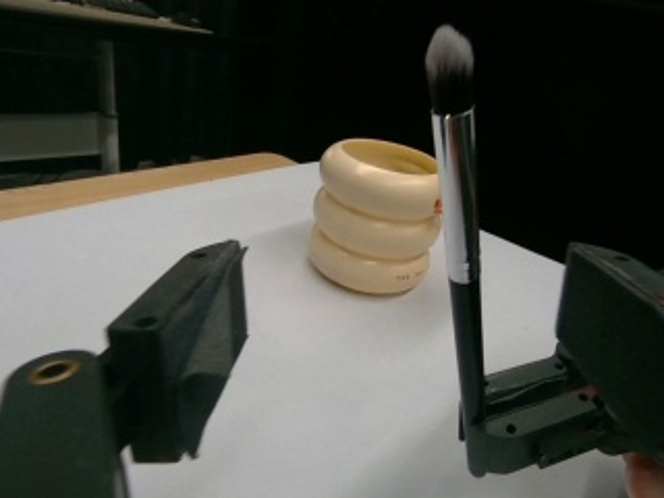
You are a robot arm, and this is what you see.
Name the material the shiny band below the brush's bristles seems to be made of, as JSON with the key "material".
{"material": "metal"}
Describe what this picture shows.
A makeup brush stands upright by a dark gripper's jaws, with a cream ringed container behind it on a white tabletop.
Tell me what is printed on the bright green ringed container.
It's cream, not green.
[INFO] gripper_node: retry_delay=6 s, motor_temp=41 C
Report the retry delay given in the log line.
The retry delay is 6 s.
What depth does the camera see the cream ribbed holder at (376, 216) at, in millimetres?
roughly 316 millimeters
